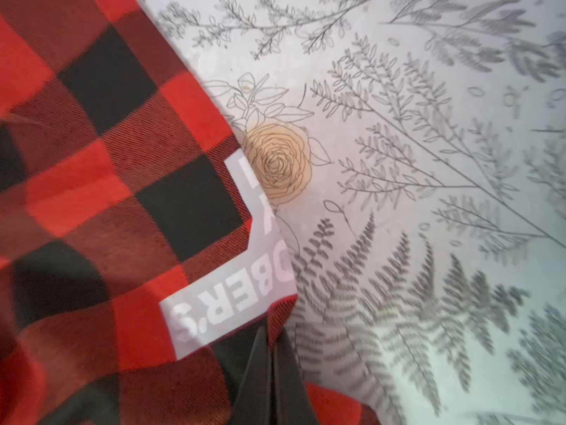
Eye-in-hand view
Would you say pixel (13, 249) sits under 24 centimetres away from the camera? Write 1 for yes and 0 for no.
1
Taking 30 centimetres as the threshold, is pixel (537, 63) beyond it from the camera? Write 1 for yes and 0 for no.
0
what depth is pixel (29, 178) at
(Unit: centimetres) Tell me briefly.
It's roughly 11.3 centimetres from the lens.
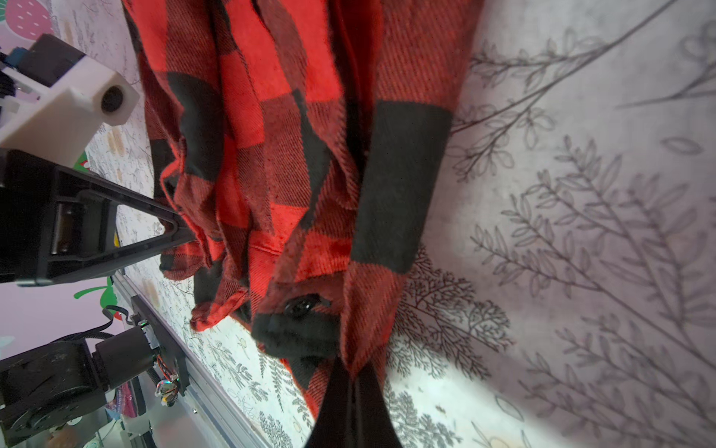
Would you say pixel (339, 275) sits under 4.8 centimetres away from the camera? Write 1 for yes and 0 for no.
0
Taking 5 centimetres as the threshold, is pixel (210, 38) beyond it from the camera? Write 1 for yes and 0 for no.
1
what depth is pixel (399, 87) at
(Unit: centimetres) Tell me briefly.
It's roughly 6.9 centimetres from the lens.
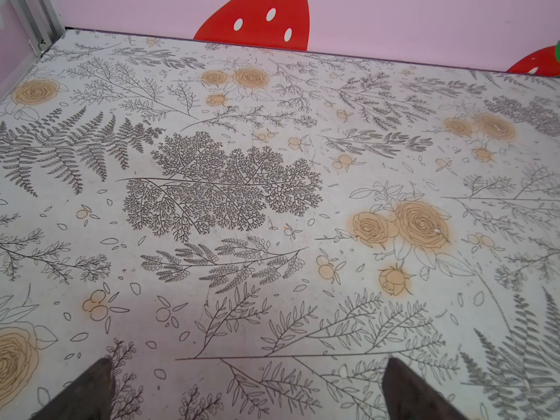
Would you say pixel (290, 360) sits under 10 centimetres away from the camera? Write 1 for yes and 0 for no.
0
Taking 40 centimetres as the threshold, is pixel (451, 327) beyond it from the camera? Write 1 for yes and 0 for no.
0
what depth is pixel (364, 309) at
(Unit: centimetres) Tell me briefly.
It's roughly 17.2 centimetres from the lens.
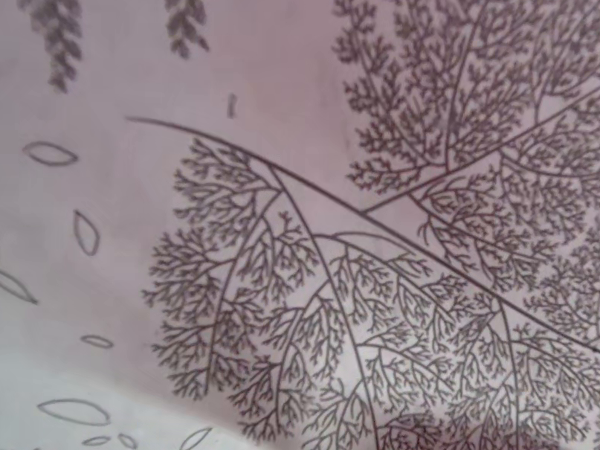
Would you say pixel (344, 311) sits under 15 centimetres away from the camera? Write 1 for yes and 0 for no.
1
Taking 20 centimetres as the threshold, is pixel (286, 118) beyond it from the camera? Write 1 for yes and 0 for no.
0
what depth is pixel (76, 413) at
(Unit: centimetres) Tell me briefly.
It's roughly 10.3 centimetres from the lens.
